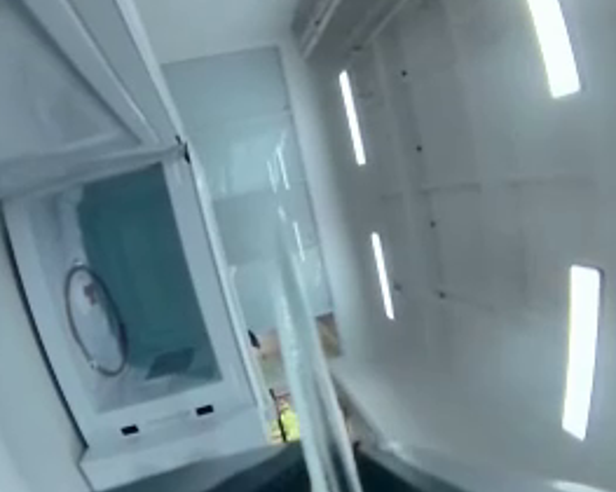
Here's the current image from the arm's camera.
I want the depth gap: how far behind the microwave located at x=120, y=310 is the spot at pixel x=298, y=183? Seen from the camera, the spot at pixel x=298, y=183 lies further off than the microwave located at x=120, y=310 by about 4.54 m.
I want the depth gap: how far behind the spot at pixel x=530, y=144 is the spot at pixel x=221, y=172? Seen from the camera, the spot at pixel x=221, y=172 lies further off than the spot at pixel x=530, y=144 by about 2.22 m.
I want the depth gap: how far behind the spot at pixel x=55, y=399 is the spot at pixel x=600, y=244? Seen from the camera, the spot at pixel x=600, y=244 lies further off than the spot at pixel x=55, y=399 by about 1.77 m.
